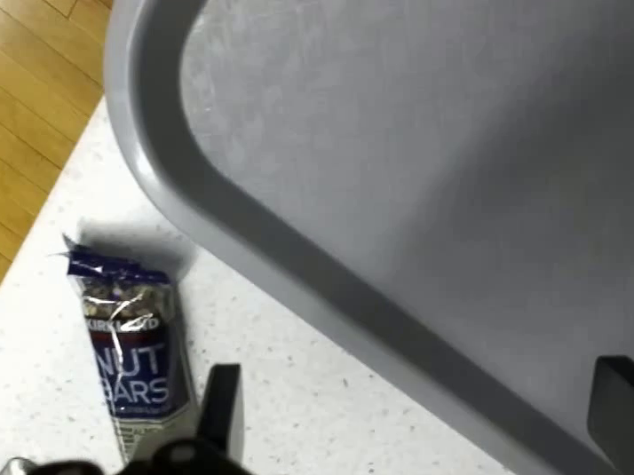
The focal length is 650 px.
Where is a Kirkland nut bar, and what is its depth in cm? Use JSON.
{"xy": [125, 289], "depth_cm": 24.6}
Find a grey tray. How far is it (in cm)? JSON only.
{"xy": [516, 180], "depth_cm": 21.2}
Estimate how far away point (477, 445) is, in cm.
23.9
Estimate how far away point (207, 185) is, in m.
0.226
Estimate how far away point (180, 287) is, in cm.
25.5
